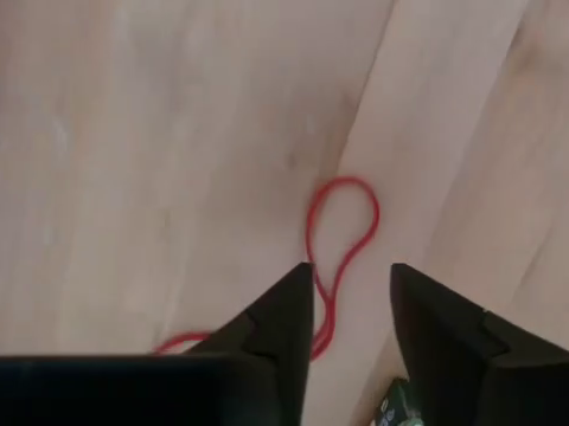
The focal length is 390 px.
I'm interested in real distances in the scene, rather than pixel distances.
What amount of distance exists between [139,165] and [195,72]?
4.1 cm

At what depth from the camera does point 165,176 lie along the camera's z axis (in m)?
0.152

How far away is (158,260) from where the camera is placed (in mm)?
161

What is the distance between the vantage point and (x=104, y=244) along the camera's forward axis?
0.526 ft

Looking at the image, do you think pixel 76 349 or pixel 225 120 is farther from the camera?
pixel 76 349

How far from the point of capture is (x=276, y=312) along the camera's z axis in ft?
0.246

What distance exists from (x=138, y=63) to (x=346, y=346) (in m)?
0.140

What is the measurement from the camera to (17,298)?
168mm

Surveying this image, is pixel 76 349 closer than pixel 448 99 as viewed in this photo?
No

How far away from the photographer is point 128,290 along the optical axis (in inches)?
6.48

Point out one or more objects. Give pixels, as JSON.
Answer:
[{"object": "red rubber band", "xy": [341, 232]}]

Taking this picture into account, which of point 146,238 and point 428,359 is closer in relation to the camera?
point 428,359

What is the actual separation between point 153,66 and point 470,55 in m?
0.115

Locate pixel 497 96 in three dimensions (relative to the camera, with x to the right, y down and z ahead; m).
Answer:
(0.081, -0.044, 0.139)

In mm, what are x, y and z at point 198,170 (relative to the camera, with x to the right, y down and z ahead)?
(-33, -16, 151)

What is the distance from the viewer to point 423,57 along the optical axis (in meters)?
0.137

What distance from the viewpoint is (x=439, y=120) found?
0.465 feet
